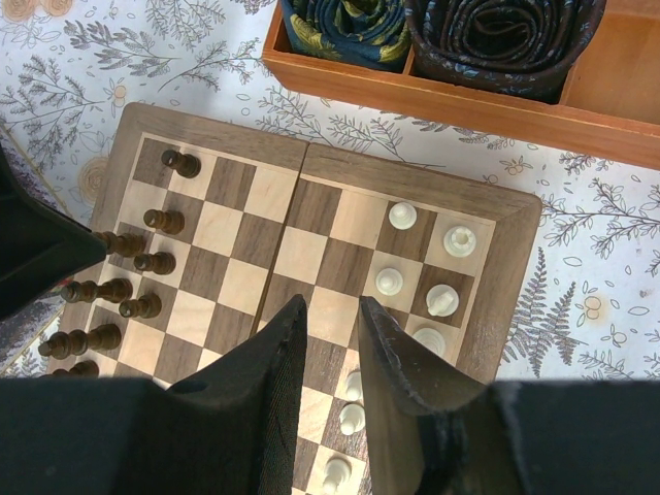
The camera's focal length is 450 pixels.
camera depth of the point at (72, 100): 35.9 cm.
estimated 3D distance, the point at (195, 59) to the point at (147, 364): 22.3 cm.
nearer of the point at (104, 348) and the point at (68, 149): The point at (104, 348).
sensor-to-point at (147, 364) distance: 29.8 cm.
the point at (114, 221) camera distance: 31.3 cm.
larger camera distance the point at (413, 100) or the point at (195, 59): The point at (195, 59).
true distance the point at (72, 100) to the point at (413, 100): 27.5 cm.
